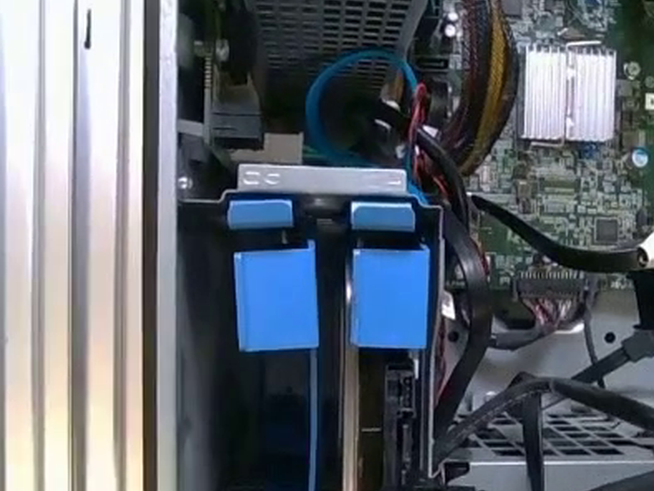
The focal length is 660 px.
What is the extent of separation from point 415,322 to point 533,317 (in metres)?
0.153

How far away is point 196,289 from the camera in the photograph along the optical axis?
0.620 ft

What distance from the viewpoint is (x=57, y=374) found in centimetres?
32.1

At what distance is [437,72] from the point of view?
303 mm

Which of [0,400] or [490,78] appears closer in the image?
[490,78]

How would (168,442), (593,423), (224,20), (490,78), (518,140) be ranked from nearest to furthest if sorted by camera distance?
(168,442), (224,20), (490,78), (593,423), (518,140)

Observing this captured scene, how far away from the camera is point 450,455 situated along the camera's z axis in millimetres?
238

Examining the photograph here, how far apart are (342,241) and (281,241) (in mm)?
18

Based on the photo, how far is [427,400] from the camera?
0.179 m

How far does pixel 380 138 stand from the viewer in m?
0.247

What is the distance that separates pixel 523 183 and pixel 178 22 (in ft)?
0.644

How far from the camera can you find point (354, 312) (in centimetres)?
17.3

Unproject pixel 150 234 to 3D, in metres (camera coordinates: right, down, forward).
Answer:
(-0.042, -0.002, 0.160)

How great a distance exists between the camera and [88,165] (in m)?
0.327

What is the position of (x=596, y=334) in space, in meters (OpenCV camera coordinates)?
(0.136, 0.044, 0.320)

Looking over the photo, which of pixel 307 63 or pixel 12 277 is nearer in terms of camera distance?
pixel 307 63

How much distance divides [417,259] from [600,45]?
0.201 meters

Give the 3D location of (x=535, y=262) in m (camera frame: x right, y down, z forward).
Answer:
(0.100, 0.008, 0.310)

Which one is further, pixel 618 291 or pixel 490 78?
pixel 618 291

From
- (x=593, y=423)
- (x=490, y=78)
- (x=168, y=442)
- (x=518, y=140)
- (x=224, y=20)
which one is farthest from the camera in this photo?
(x=518, y=140)

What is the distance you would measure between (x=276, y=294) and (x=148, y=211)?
0.123 ft

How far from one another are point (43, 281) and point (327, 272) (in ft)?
0.641

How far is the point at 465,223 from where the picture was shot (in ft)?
0.777
